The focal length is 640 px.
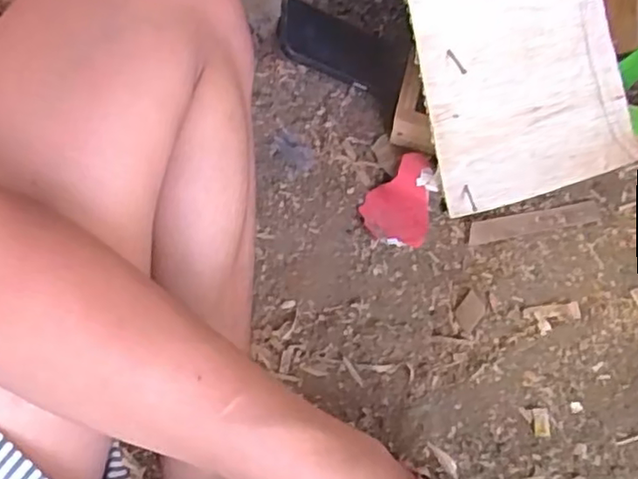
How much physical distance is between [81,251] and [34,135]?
0.089 meters

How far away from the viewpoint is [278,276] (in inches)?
24.48

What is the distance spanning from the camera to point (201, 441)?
27.6cm

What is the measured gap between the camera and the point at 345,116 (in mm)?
710

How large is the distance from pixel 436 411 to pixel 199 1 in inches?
15.17

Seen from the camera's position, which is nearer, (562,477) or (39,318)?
(39,318)

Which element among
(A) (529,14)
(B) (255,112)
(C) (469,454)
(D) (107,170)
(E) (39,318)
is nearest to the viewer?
(E) (39,318)

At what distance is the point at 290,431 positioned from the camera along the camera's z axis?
0.276 metres

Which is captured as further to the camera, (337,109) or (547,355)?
(337,109)

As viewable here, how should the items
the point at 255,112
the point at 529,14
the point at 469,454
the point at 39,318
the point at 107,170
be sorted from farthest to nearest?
the point at 255,112 > the point at 469,454 > the point at 529,14 > the point at 107,170 > the point at 39,318

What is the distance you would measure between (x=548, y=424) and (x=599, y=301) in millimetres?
132

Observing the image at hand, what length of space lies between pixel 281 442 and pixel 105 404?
0.076 metres

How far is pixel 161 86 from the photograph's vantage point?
338 mm

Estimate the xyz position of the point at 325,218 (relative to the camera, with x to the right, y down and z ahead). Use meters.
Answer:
(0.007, -0.021, 0.654)

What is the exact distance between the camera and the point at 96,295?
10.34 inches

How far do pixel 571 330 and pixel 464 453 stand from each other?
15.0 cm

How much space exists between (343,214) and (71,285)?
16.52 inches

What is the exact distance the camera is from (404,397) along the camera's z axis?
56.5 cm

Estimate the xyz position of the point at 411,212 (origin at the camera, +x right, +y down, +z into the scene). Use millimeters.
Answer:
(92, -27, 640)

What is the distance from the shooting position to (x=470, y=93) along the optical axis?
536 mm

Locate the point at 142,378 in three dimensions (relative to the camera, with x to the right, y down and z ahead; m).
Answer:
(-0.072, 0.056, 0.260)

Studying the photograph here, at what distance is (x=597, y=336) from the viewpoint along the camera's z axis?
57.7 cm

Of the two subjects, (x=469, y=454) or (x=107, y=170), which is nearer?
(x=107, y=170)
